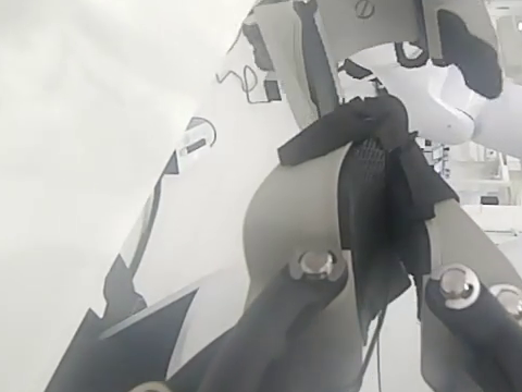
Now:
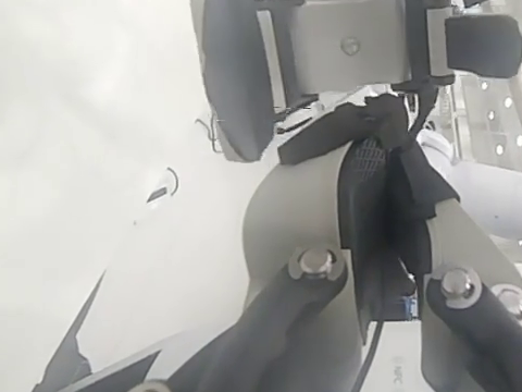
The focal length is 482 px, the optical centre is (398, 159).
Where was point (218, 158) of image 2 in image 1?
[254, 107]
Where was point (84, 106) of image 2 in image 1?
[105, 50]
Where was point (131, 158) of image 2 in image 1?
[157, 103]
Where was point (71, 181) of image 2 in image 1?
[100, 124]
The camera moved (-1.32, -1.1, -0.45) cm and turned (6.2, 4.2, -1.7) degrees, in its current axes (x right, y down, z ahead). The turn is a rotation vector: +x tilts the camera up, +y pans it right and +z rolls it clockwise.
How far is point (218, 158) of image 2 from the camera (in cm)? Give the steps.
Match in image 1: (254, 107)
Lens distortion: small
Without the rotation = (254, 107) rotated by (-6.2, -4.2, 1.7) degrees = (216, 154)
Shift in y = 154 - 158 = -4 px, too small to triangulate
Depth ≈ 234.3 cm
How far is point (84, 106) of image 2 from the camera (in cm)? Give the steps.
Match in image 1: (105, 50)
Lens distortion: small
Without the rotation = (105, 50) rotated by (-6.2, -4.2, 1.7) degrees = (64, 90)
Shift in x = 64 - 84 = -20 px
Pixels from centre = 64 - 398 = -334 px
Depth = (focal length · move right - pixels from centre · move ahead) / shift = (482 · (-1.32) - (-334) · (-0.45)) / (-20) = (-636.24 - 150.3) / (-20) = -786.54 / (-20) = 39.3 cm
